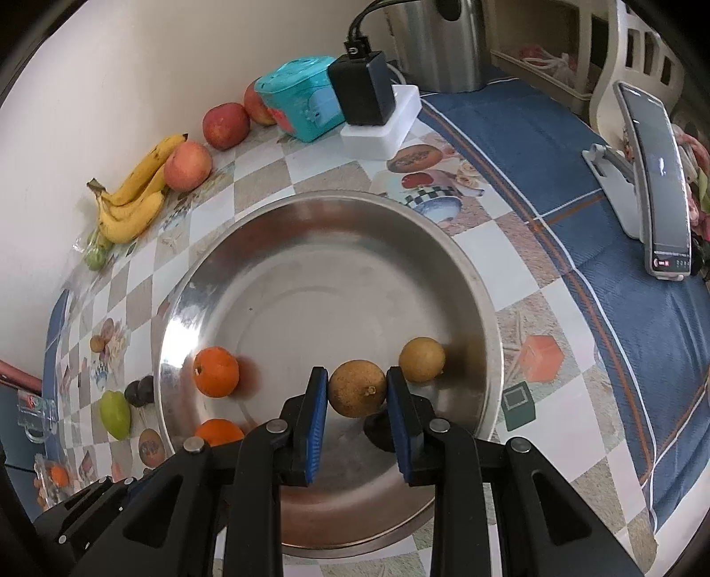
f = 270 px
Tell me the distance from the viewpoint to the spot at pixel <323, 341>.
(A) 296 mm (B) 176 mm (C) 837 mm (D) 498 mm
B
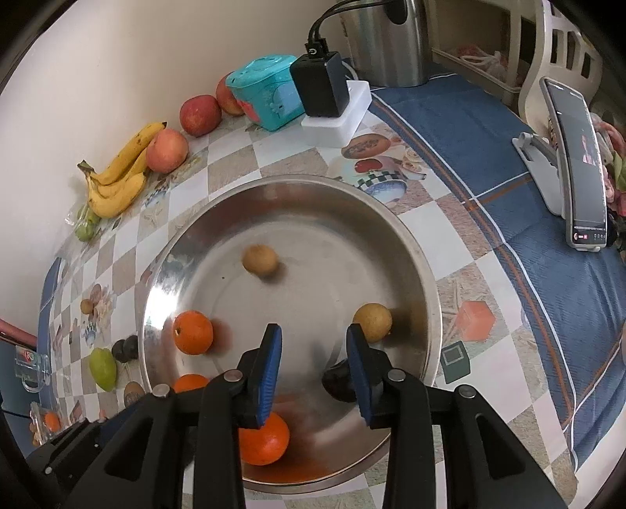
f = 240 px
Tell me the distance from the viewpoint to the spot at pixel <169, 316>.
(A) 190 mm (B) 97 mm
A
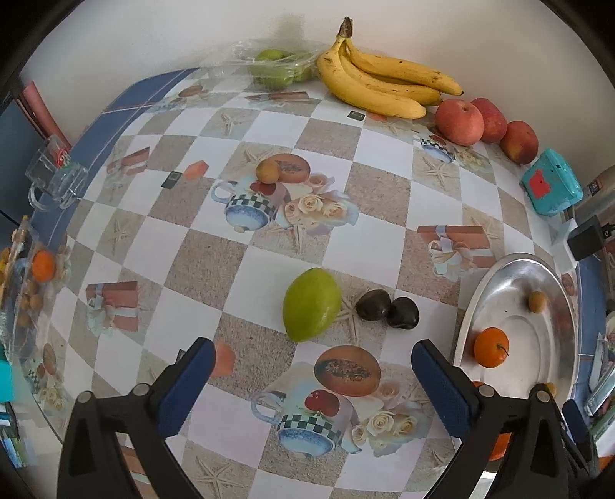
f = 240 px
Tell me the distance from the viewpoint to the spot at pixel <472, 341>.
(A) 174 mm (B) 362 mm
A
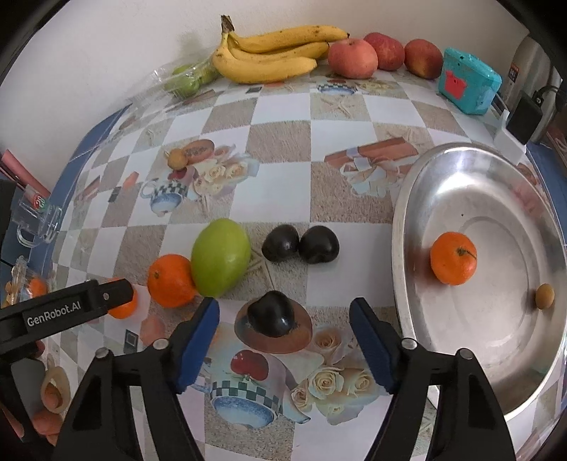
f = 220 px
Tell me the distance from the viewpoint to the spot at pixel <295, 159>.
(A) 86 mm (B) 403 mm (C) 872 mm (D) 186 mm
D
